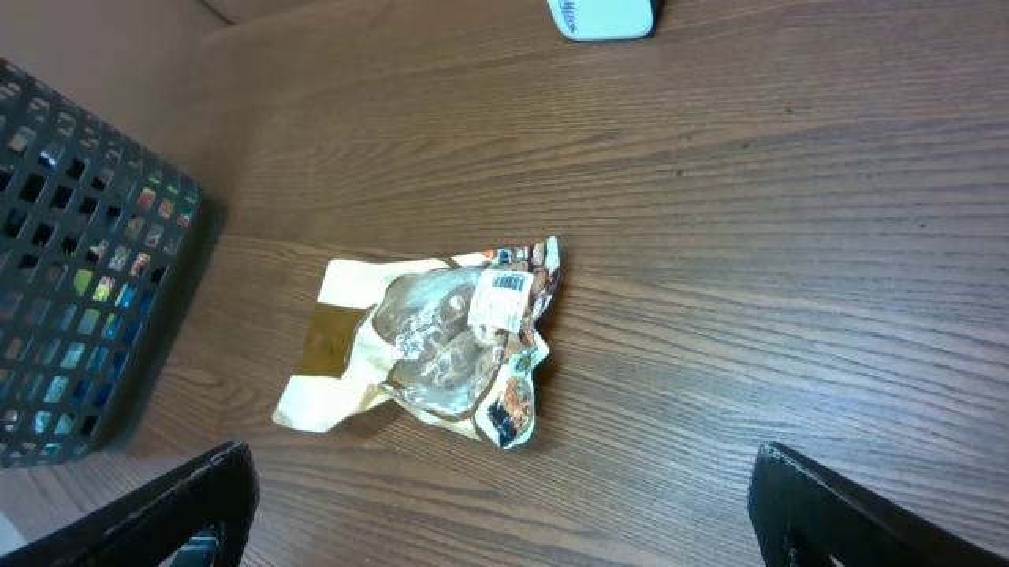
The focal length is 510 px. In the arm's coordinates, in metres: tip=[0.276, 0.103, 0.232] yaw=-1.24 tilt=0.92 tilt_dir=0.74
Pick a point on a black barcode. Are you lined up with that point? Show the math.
Black barcode: at (510, 281)
Going straight down, the gripper lands at: (695, 483)
Gap right in the image: about -0.108 m
Gap up in the image: about 0.136 m
Image right, in the arm's axes = (cos(yaw), sin(yaw)) = (cos(-1.24), sin(-1.24)) = (0.325, -0.946)
Image up, in the arm's axes = (-sin(yaw), cos(yaw)) = (0.946, 0.325)
Move = gap right * image right + gap up * image up = -0.108 * (0.325, -0.946) + 0.136 * (0.946, 0.325) = (0.094, 0.146) m
Target = tip + move = (0.276, 0.103) + (0.094, 0.146) = (0.370, 0.249) m
Length of the move = sqrt(0.094^2 + 0.146^2) = 0.174 m
Lined up (within 0.02 m)? 0.174 >= 0.02, so no
